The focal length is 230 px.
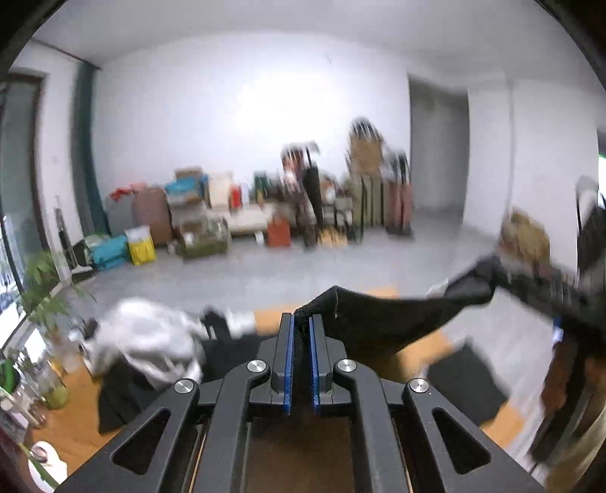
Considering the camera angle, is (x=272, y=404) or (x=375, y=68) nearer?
(x=272, y=404)

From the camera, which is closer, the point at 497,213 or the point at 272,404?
the point at 272,404

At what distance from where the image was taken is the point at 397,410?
65mm

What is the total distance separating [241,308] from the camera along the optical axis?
56.12 inches

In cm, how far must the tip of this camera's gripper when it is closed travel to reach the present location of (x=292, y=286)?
154.8

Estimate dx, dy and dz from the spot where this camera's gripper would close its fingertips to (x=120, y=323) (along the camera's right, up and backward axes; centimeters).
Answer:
(-42.3, -11.7, -27.9)

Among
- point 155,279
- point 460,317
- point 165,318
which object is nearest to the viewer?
point 165,318

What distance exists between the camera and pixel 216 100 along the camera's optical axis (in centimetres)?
209.3

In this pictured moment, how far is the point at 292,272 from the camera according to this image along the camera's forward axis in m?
1.858

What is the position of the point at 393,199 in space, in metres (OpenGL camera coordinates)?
(1.132, 0.715, -2.615)

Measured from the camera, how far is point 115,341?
373mm

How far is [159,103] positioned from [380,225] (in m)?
3.141

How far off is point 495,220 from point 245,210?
11.143 ft

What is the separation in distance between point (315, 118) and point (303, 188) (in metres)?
1.112

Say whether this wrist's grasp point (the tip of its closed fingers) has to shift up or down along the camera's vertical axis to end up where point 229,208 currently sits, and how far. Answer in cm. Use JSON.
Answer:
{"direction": "up", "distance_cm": 55.4}

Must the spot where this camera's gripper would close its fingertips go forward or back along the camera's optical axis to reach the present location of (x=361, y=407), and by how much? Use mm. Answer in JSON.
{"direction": "back", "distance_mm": 71}

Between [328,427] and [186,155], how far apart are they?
9.084 ft

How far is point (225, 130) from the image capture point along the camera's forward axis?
225.8 centimetres

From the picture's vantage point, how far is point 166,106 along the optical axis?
1.962 metres

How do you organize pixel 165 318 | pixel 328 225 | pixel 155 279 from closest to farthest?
pixel 165 318, pixel 155 279, pixel 328 225

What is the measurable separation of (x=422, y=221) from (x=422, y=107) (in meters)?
1.887

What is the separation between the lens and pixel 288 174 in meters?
2.039

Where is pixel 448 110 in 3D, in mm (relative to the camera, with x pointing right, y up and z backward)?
(2552, 2549, -2815)

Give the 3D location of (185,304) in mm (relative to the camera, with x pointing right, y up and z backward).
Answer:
(-792, -316, -1437)

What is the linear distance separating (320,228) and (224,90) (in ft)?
6.499

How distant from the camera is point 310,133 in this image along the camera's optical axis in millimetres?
2489
